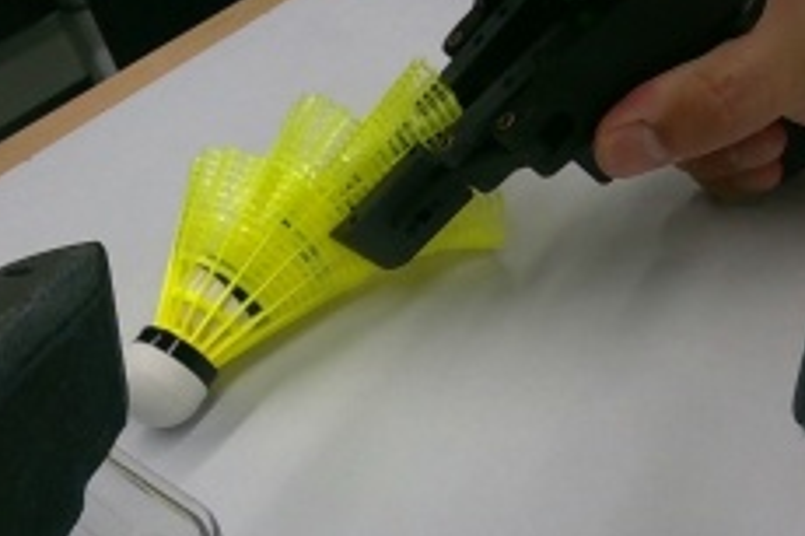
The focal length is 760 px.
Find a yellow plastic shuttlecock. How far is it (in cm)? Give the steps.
Position in the image: (260, 268)
Edges: (156, 315), (448, 93)
Apparent size = √((448 - 156)² + (315 - 93)²) = 367 px
Actual size ≈ 11.0 cm
Depth = focal length · actual size / apparent size = 760 · 11.0 / 367 = 22.8 cm
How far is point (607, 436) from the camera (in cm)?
19.9
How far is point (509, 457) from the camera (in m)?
0.200
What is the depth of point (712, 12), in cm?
17.5
